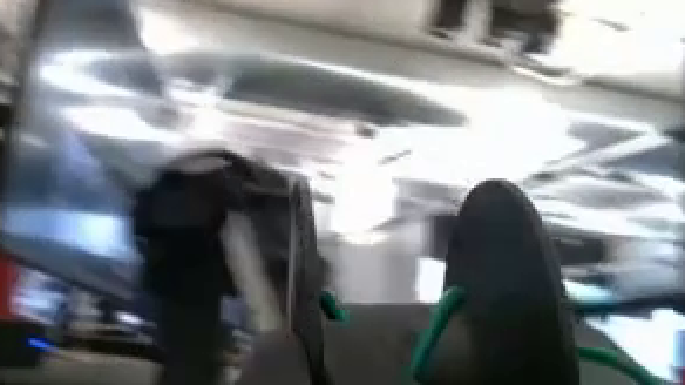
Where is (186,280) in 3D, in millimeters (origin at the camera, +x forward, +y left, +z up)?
(475, 100, -56)

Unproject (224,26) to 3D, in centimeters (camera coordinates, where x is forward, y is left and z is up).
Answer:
(422.1, 67.1, 91.6)

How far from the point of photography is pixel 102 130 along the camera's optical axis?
3.272 ft

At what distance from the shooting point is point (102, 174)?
39.74 inches

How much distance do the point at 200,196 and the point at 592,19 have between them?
393.9cm

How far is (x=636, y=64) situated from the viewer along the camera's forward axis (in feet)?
14.357

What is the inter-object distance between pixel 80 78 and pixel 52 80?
88mm

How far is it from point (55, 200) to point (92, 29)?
0.743 feet

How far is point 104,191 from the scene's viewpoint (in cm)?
102.5

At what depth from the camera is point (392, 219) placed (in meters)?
5.421

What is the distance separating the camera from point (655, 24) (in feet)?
13.367

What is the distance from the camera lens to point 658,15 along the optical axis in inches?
156.60

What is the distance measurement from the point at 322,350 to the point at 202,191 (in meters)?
0.355

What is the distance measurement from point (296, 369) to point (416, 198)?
17.670 feet

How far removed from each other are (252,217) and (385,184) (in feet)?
16.440

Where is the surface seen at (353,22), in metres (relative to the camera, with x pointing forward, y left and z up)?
(4.263, -0.037, 0.926)

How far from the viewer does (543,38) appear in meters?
4.104

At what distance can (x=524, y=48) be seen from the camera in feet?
13.600
